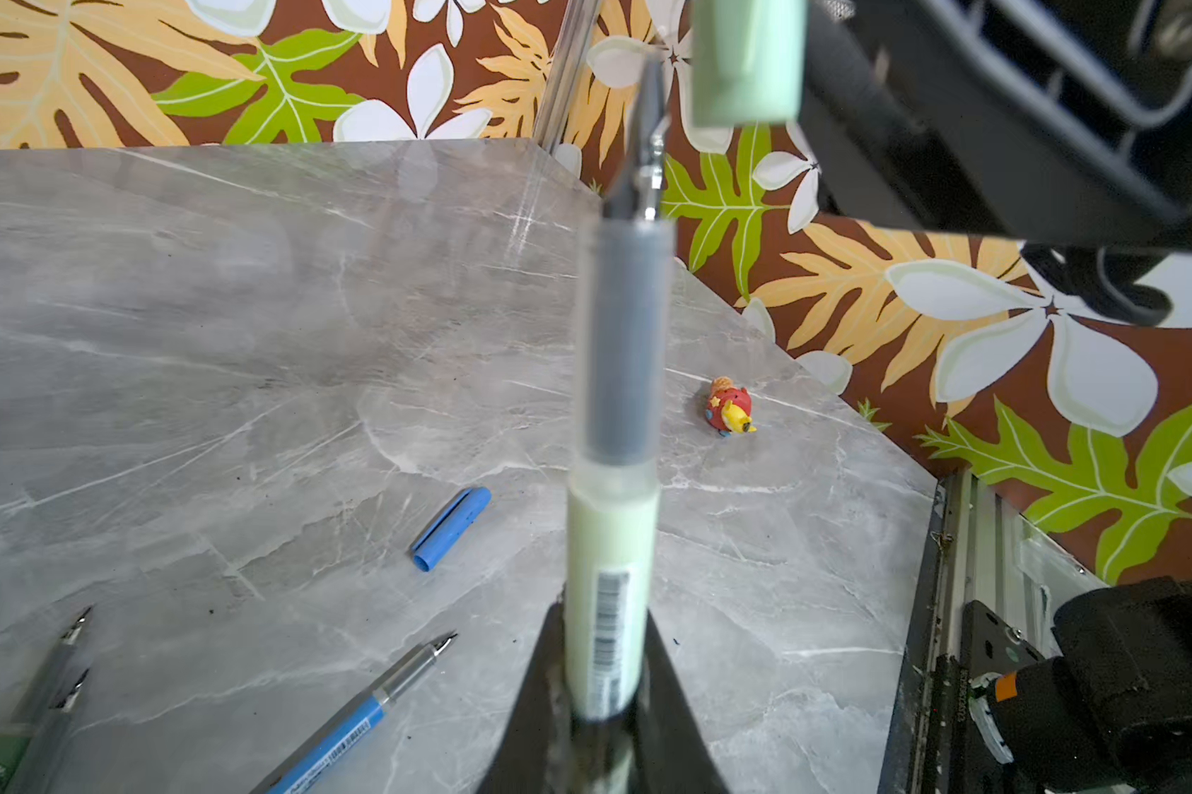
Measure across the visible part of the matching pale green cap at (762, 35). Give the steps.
Actual size ≈ 1.3 cm
Edge pixels: (693, 36), (804, 35)
Size in pixels = sqrt((804 - 693)^2 + (36 - 35)^2) = 111 px
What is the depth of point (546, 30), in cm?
66.1
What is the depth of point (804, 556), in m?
0.39
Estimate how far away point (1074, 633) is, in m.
0.29
